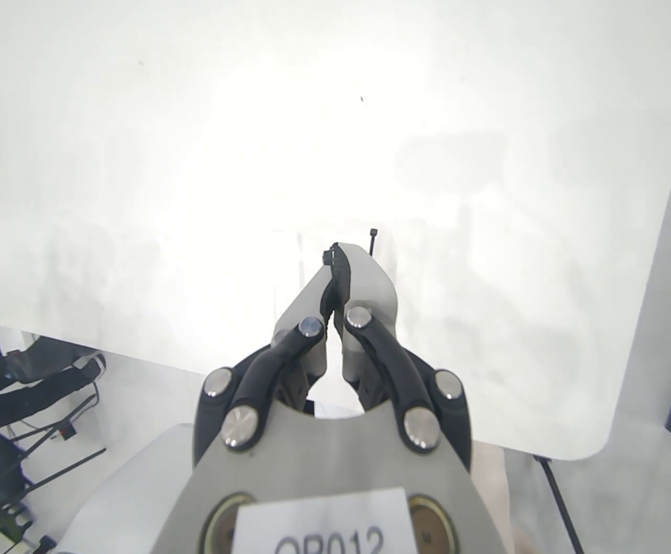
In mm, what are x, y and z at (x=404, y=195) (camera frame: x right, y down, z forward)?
(52, -56, 191)

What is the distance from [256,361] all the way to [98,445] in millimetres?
3197

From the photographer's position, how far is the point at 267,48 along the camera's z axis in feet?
0.66

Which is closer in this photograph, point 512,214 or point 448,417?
point 448,417

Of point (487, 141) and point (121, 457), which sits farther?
point (121, 457)

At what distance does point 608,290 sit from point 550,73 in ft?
0.49

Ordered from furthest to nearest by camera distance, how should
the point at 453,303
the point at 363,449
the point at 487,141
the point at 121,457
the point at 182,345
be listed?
1. the point at 121,457
2. the point at 182,345
3. the point at 453,303
4. the point at 487,141
5. the point at 363,449

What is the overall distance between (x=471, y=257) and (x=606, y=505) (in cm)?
154.6

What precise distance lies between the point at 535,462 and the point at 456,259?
1.23 m

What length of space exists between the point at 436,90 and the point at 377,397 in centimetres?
20.1

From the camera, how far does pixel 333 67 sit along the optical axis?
18.8 centimetres

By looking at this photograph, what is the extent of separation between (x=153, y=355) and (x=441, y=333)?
15.17 inches

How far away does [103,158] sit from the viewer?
0.28m

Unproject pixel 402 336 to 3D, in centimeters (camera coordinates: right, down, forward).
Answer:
(5.7, 6.4, 21.4)

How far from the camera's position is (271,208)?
0.754ft

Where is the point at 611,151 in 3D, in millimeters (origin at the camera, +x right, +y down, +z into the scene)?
(170, -72, 148)

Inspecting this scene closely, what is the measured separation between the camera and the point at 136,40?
23.7 centimetres

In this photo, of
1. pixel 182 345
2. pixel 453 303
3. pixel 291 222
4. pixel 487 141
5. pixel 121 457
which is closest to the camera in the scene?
pixel 487 141

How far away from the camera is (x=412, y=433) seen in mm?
62

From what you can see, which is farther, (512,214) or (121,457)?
(121,457)

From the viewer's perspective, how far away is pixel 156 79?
24.0cm

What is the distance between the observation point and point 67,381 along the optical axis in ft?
5.11

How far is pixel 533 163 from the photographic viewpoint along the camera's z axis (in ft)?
0.53
